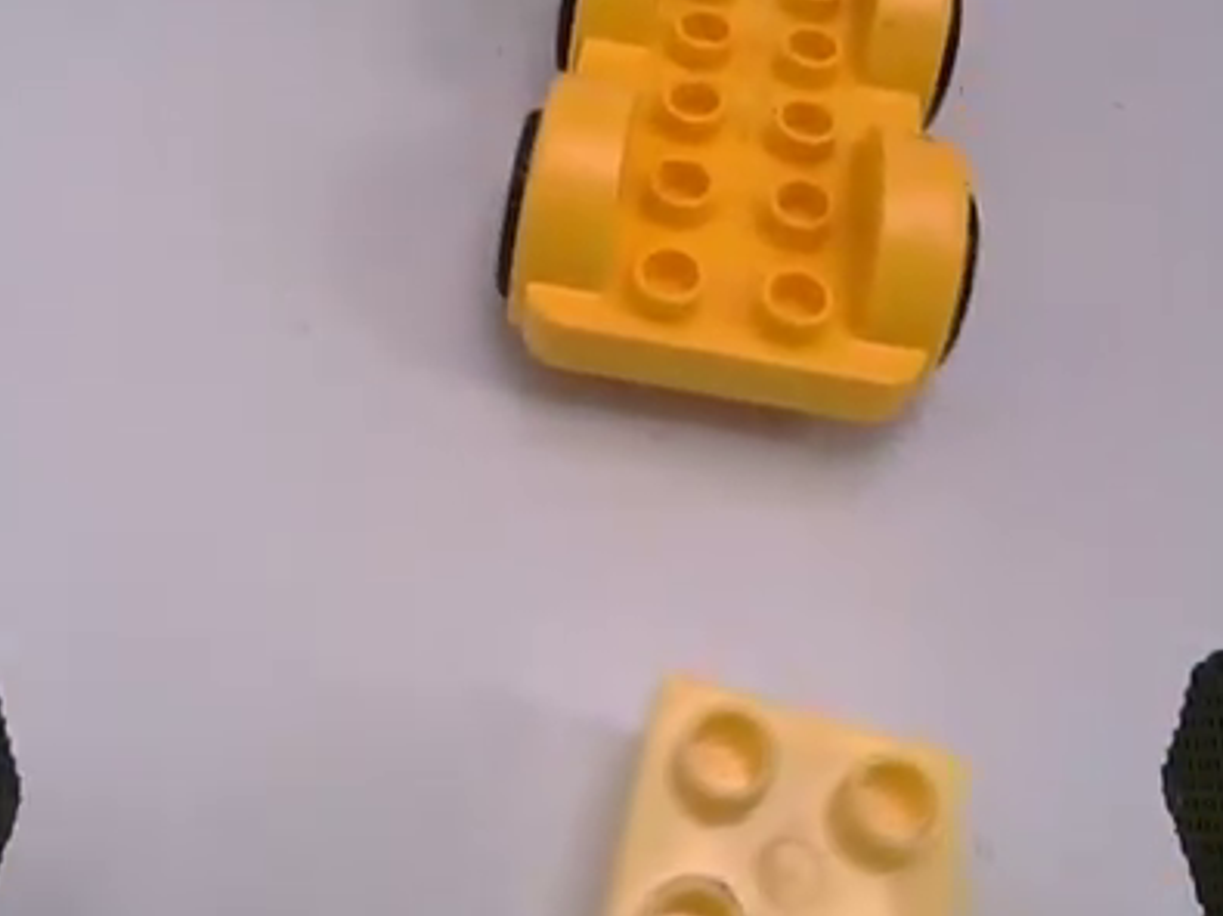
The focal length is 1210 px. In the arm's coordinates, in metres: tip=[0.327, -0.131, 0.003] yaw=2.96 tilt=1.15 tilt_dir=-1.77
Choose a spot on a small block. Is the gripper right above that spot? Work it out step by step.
Small block: at (781, 871)
Where the gripper would land: (581, 884)
Offset right in the image ≈ 0.019 m
Offset up in the image ≈ -0.003 m
Image right, in the arm's axes = (cos(yaw), sin(yaw)) = (cos(2.96), sin(2.96)) = (-0.984, 0.181)
Image up, in the arm's axes = (-sin(yaw), cos(yaw)) = (-0.181, -0.984)
Move = offset right × image right + offset up × image up = 0.019 × (-0.984, 0.181) + (-0.003) × (-0.181, -0.984) = (-0.018, 0.006) m
Target = tip + move = (0.327, -0.131) + (-0.018, 0.006) = (0.309, -0.125) m
Length of the move = √((-0.018)² + 0.006²) = 0.019 m
Lined up (within 0.02 m)? 0.019 < 0.02, so yes
